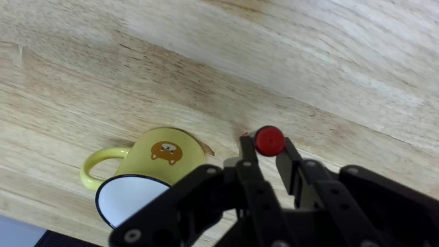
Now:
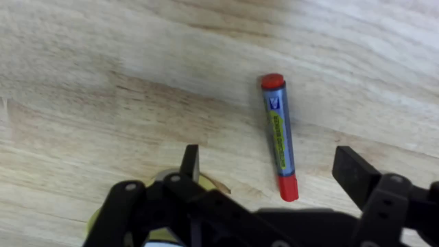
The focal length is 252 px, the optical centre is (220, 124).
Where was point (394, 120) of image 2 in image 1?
[363, 101]
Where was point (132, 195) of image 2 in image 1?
on the gripper
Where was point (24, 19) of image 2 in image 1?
out of view
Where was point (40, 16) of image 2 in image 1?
out of view
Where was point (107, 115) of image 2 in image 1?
[109, 71]
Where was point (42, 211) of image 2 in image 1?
[45, 155]
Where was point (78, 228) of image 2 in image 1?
[75, 175]
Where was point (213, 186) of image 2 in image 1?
[199, 147]
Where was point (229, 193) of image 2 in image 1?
[213, 155]
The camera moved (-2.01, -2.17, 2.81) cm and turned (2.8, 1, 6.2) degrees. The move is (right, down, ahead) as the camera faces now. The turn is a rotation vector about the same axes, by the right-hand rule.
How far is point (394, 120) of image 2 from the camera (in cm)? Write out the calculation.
In image 1: (363, 101)
Lens distortion: small
Corrected for the turn = (363, 101) rotated by (-2.8, -1, -6.2) degrees = (354, 99)
Parallax in x = 354 - 394 = -40 px
Pixels from centre = 354 - 220 = 134 px
Depth = (focal length * move right - pixels from centre * move ahead) / parallax = (252 * (-2.01) - 134 * 2.81) / (-40) = (-506.52 - 376.54) / (-40) = -883.06 / (-40) = 22.1 cm
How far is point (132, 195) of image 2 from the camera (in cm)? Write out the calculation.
In image 1: it moves with the camera, so can't triangulate
Depth by eye ≈ 10.2 cm
